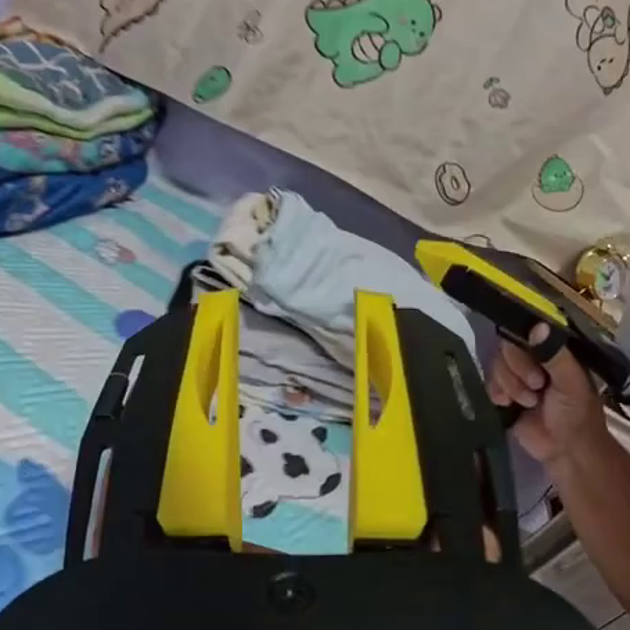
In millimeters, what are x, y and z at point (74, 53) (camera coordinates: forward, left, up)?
(577, 482, 517)

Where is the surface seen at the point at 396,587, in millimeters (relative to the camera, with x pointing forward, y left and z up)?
(49, -12, -40)

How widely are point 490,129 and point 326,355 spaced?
0.557 m

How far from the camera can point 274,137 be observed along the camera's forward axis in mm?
650

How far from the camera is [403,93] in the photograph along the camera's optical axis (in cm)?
63.0

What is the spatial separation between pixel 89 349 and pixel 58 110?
14.59 inches

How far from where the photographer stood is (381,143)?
2.193 ft

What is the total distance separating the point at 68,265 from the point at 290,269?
323 mm

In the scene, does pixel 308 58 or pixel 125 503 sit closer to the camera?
pixel 125 503

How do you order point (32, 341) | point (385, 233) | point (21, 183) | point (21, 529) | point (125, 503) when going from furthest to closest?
point (385, 233)
point (21, 183)
point (32, 341)
point (21, 529)
point (125, 503)

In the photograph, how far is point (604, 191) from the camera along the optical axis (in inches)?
27.20

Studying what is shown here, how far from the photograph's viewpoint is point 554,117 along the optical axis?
0.643 meters

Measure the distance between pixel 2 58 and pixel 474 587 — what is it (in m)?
0.753

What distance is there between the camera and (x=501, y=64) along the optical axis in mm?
601

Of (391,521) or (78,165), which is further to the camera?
(78,165)

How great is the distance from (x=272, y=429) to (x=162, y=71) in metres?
0.670

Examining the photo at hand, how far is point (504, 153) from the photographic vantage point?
2.216ft

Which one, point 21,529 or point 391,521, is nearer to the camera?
point 391,521

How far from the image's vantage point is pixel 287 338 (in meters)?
0.447

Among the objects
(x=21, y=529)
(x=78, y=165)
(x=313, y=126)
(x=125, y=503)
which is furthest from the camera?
(x=313, y=126)

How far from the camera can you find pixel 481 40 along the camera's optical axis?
584 mm

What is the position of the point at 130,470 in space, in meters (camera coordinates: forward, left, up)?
(0.069, 0.037, -0.031)

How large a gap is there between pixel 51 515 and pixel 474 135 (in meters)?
0.826
